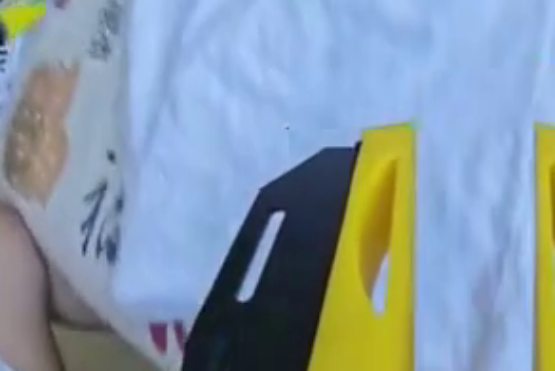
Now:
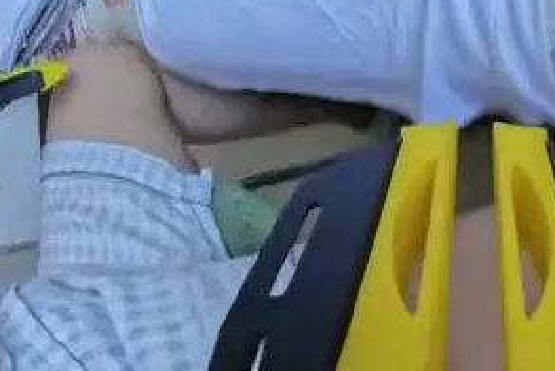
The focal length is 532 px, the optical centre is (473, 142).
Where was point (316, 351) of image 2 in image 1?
on the gripper
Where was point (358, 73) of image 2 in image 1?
out of view
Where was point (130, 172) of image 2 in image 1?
out of view
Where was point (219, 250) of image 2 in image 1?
out of view
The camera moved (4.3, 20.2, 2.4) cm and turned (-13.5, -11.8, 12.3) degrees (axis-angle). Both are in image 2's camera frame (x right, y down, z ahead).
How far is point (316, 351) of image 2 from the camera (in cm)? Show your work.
Match in image 1: it moves with the camera, so can't triangulate
Depth by eye ~ 7.0 cm
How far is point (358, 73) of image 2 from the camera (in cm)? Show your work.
Match in image 1: out of view, so can't triangulate
Depth by eye ~ 36.1 cm
